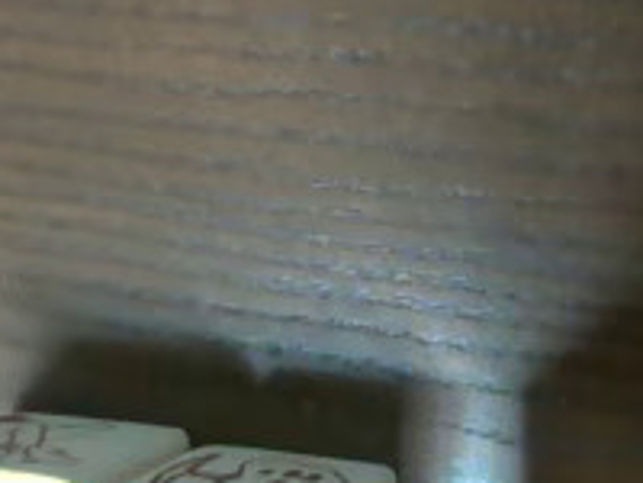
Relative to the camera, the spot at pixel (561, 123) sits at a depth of 5.4 in.
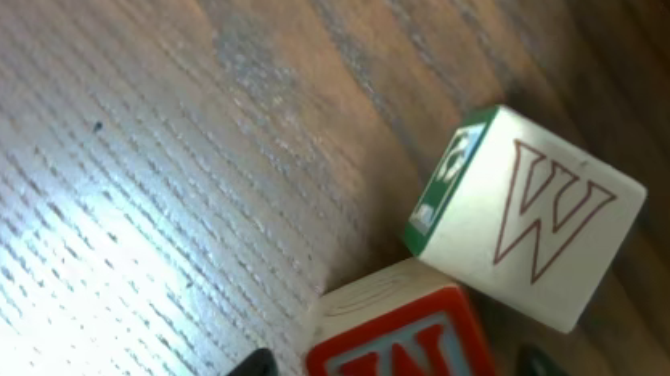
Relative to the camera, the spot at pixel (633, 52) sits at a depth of 4.4 in.
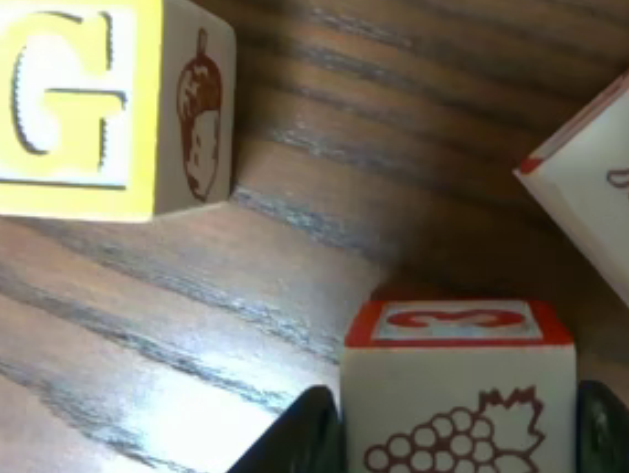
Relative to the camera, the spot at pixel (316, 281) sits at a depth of 4.8 in.
